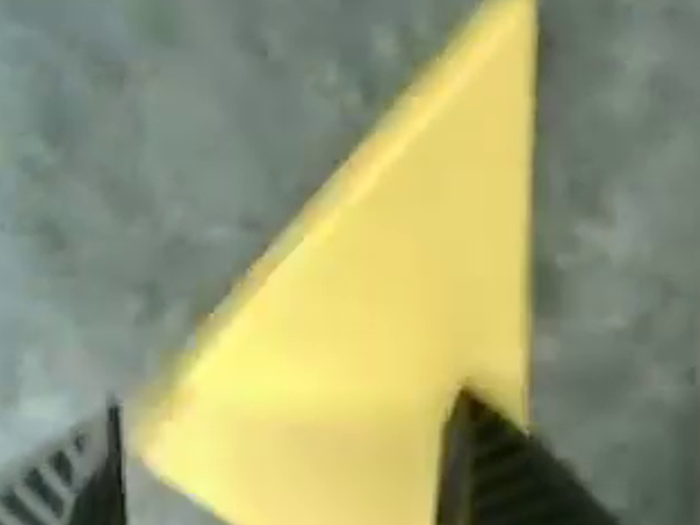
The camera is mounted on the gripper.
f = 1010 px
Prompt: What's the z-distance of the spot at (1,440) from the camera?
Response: Around 128 millimetres

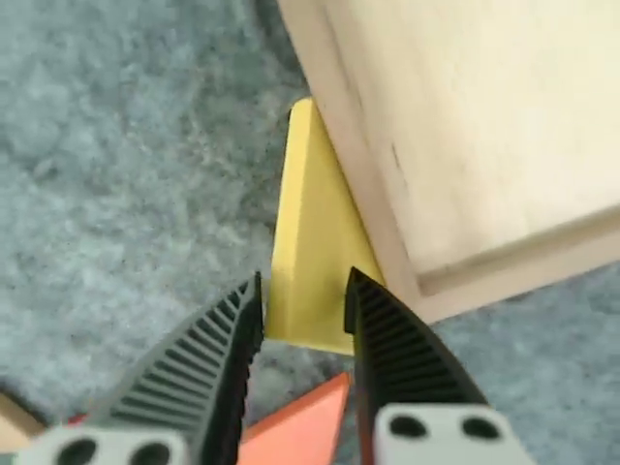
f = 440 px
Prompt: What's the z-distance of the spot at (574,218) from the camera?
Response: Around 146 millimetres

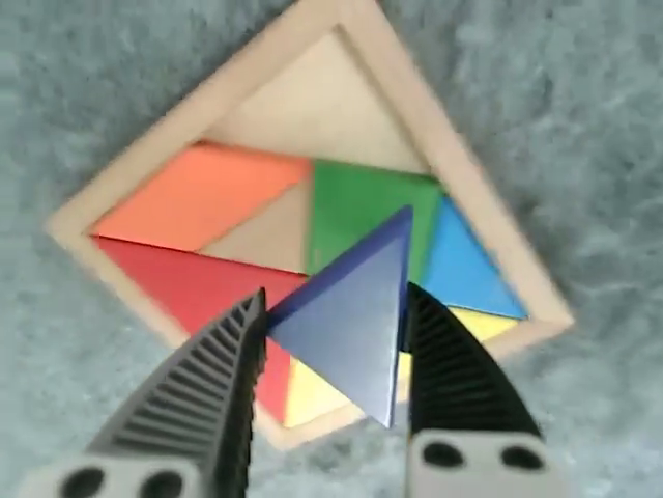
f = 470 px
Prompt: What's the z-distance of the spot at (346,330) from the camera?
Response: Around 119 millimetres

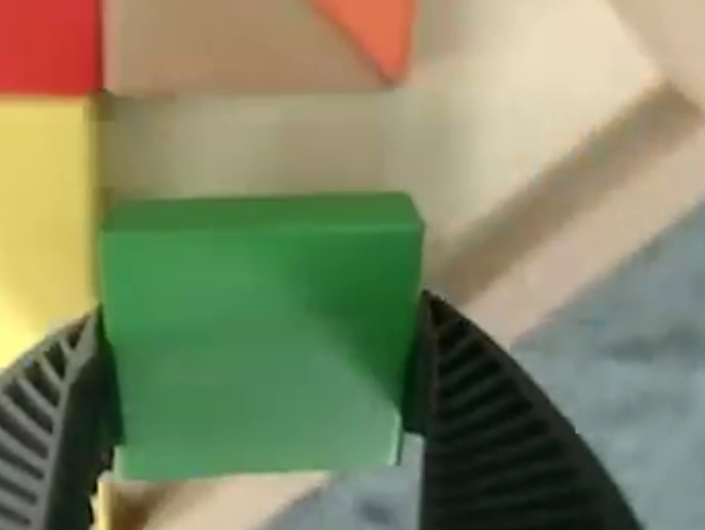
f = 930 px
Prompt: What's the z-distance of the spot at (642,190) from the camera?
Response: Around 131 millimetres

